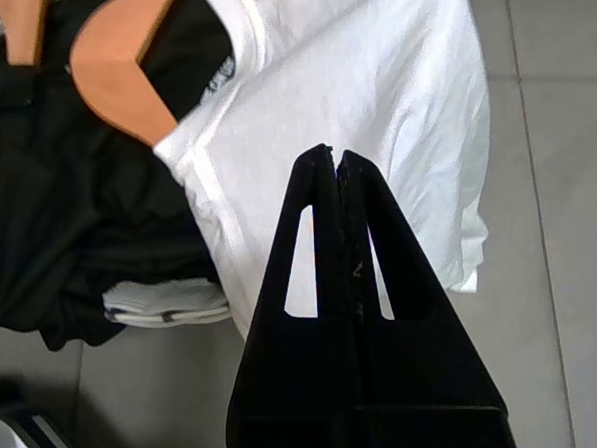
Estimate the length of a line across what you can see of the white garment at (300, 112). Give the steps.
Real size ≈ 18.9 cm
Endpoints: (191, 112), (488, 112)
Apparent size = 488 - 191 = 297 px
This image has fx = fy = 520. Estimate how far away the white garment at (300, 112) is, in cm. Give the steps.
Distance = focal length × real size / apparent size = 520 × 18.9 / 297 = 33.1 cm
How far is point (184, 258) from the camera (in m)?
0.35
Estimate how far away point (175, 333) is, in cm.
63.6
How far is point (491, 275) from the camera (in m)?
0.67
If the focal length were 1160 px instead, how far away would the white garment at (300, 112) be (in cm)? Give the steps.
Distance = focal length × real size / apparent size = 1160 × 18.9 / 297 = 73.8 cm
